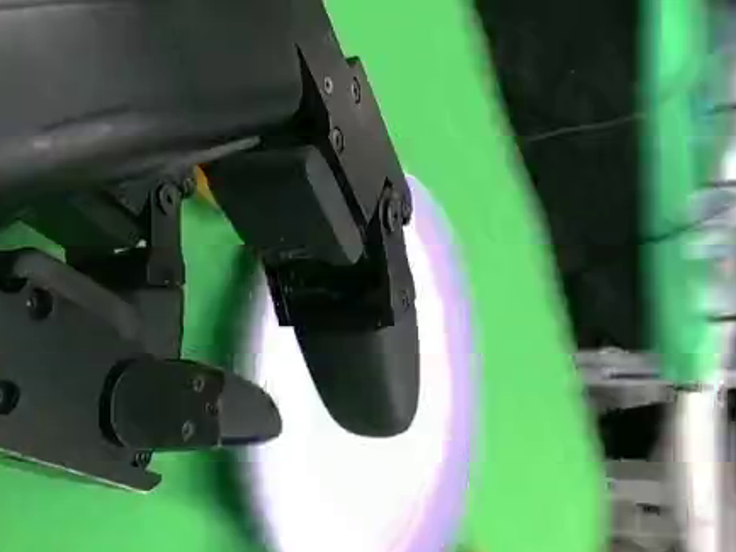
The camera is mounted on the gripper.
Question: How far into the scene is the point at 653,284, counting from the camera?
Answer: 0.96 metres.

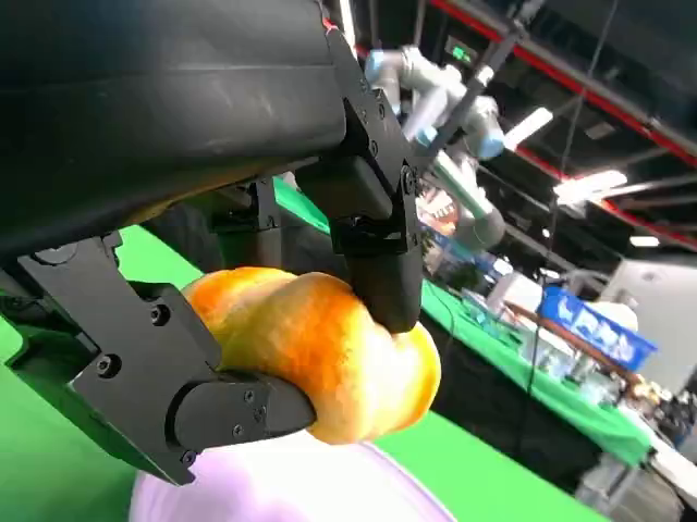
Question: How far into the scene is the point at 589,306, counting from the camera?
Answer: 0.92 metres.

